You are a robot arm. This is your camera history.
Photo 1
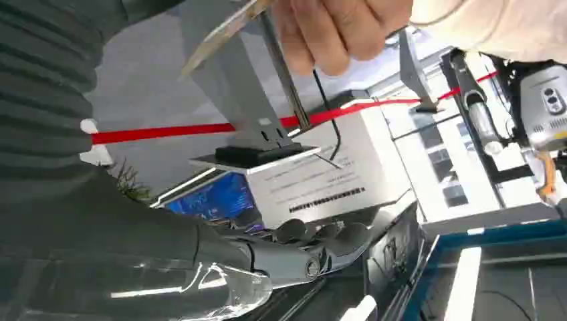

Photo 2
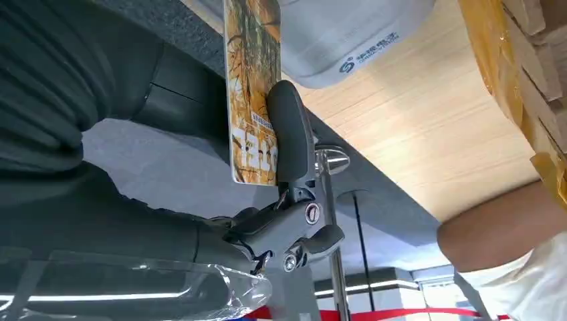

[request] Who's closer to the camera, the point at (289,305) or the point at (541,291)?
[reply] The point at (541,291)
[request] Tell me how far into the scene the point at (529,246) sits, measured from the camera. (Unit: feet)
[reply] 1.5 feet
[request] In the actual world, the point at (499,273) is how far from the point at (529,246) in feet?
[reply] 0.2 feet
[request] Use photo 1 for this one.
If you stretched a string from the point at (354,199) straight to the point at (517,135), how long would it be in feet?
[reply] 14.8 feet
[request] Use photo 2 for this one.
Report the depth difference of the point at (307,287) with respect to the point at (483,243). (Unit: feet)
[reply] 2.3 feet
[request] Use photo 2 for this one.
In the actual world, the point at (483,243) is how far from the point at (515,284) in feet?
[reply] 0.3 feet
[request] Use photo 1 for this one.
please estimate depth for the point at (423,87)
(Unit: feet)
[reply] 11.0 feet
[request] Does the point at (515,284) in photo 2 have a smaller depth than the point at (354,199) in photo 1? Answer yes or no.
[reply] Yes
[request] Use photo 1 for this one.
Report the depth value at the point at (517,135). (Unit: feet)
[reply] 5.1 feet
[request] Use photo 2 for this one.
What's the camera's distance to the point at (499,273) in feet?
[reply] 1.6 feet
